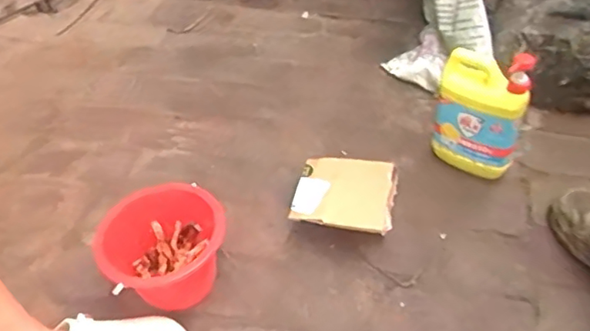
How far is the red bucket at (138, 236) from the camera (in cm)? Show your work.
Edge pixels: (91, 243), (222, 243)
Physical size ≈ 20.3 cm
Size in pixels = 222 - 91 = 131 px
Focal length ≈ 590 px
Distance = focal length * physical size / size in pixels = 590 * 20.3 / 131 = 91.4 cm
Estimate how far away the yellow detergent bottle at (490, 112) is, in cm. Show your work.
Edge pixels: (491, 59), (473, 174)
Physical size ≈ 20.3 cm
Size in pixels = sqrt((491 - 473)^2 + (174 - 59)^2) = 116 px
Distance = focal length * physical size / size in pixels = 590 * 20.3 / 116 = 103.2 cm
